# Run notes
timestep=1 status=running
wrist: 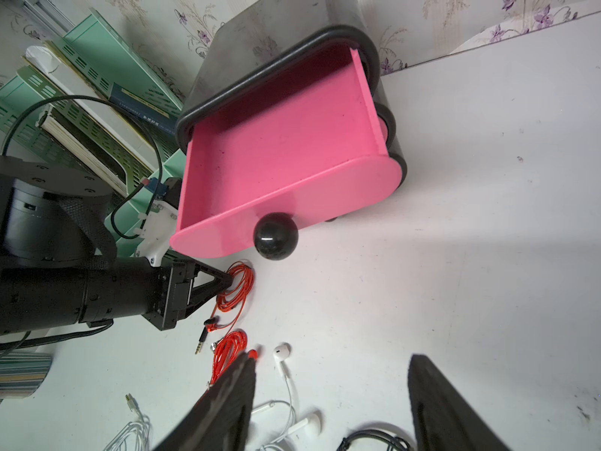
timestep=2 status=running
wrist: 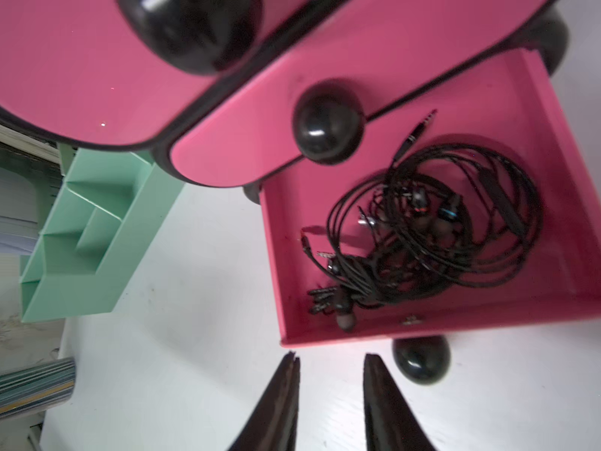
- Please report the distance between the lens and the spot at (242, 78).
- 9.6cm
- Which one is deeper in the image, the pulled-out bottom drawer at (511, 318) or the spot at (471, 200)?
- the spot at (471, 200)
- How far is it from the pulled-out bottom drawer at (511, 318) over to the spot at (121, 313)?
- 46.3cm
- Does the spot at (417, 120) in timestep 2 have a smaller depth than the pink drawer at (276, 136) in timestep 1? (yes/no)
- yes
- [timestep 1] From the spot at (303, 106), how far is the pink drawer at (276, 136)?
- 3.7cm
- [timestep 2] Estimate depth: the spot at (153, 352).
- 33.3cm
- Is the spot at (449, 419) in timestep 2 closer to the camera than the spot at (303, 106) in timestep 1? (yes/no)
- yes
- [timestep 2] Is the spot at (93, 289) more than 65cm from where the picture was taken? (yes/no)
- no
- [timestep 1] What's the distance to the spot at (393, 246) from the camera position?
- 27.2cm
